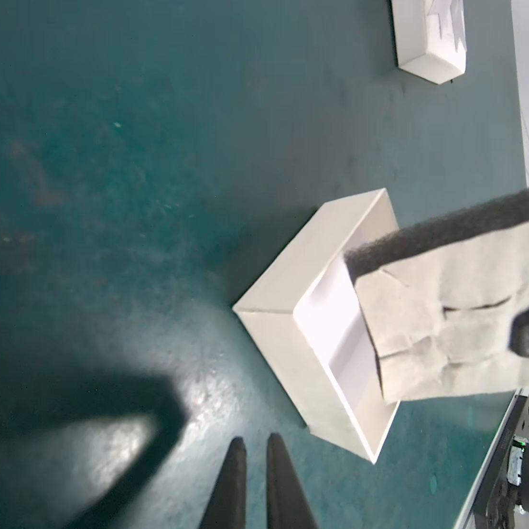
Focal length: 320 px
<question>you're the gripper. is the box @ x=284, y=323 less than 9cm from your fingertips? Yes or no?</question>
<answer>Yes</answer>
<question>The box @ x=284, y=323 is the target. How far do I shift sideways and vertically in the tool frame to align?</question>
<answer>Right 0.9cm; up 2.9cm</answer>
